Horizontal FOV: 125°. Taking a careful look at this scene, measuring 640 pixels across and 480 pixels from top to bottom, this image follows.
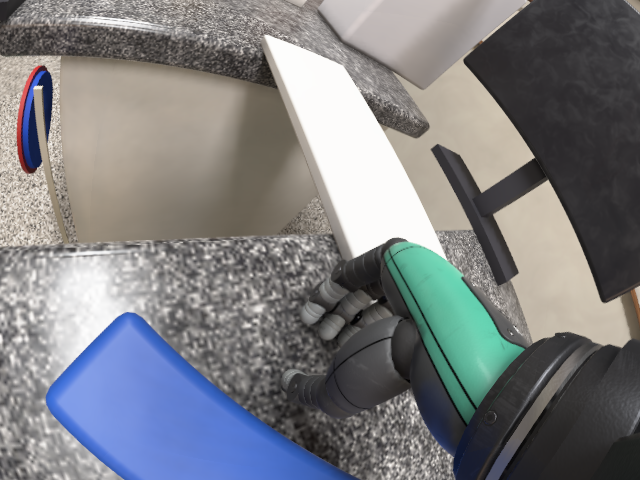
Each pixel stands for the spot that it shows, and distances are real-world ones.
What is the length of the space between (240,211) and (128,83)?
524 millimetres

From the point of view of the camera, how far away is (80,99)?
311mm

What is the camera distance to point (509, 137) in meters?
1.685

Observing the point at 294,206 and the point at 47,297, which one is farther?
the point at 294,206

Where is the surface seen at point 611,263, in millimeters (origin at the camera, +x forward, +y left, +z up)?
(295, -455, -37)

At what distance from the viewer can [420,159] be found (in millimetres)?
2280

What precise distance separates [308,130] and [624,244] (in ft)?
1.624

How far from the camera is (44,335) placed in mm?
99

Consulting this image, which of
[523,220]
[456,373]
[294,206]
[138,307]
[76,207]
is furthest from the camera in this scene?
[523,220]

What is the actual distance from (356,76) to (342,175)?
35.0 cm

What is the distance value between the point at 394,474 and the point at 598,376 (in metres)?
0.214

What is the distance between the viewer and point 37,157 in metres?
0.493

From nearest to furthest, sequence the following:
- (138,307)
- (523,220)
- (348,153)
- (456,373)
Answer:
1. (456,373)
2. (138,307)
3. (348,153)
4. (523,220)

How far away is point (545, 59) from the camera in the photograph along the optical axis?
0.339 m

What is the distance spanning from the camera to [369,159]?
0.330 m

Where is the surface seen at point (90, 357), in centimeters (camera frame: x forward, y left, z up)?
(8.0, 8.6, -4.4)

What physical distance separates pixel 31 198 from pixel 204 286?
54.71 inches

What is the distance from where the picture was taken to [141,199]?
60.5 cm

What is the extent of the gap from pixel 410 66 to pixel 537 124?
0.450m

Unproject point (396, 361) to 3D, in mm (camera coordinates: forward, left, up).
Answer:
(90, -25, -40)

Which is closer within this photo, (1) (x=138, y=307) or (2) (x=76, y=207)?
(1) (x=138, y=307)

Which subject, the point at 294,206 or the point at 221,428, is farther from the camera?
the point at 294,206

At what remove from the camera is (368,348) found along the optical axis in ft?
0.313
